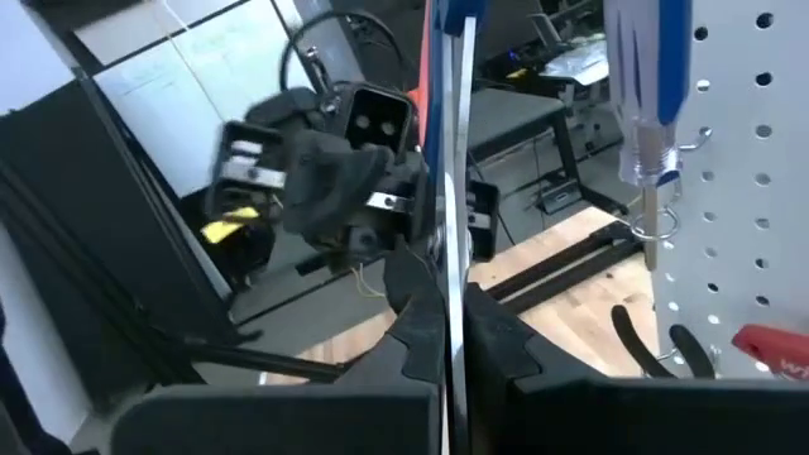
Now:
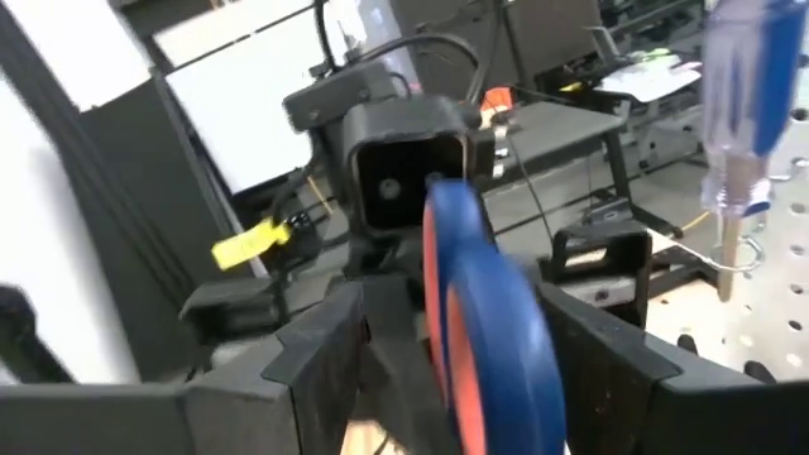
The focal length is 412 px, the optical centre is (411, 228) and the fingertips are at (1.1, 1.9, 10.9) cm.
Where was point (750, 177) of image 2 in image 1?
[660, 147]
